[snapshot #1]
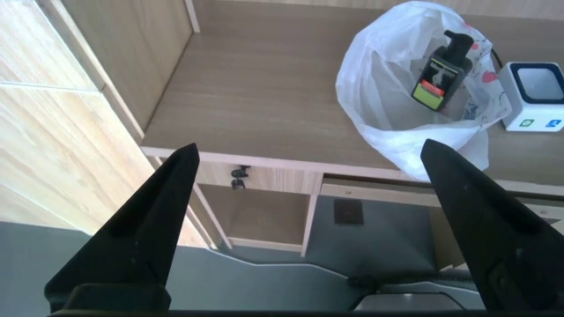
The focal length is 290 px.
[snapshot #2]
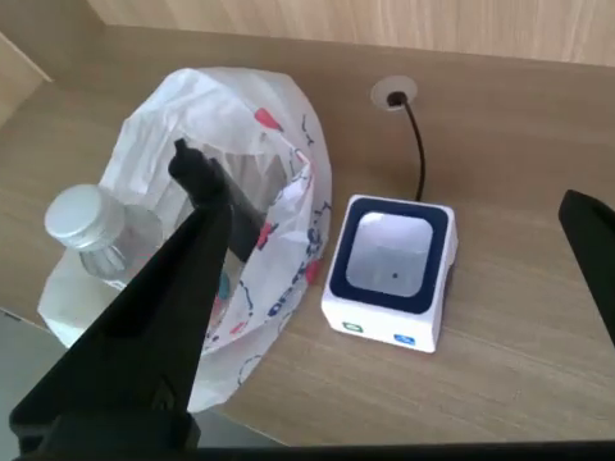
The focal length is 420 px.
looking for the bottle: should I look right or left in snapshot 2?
Left.
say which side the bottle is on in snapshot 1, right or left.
Right.
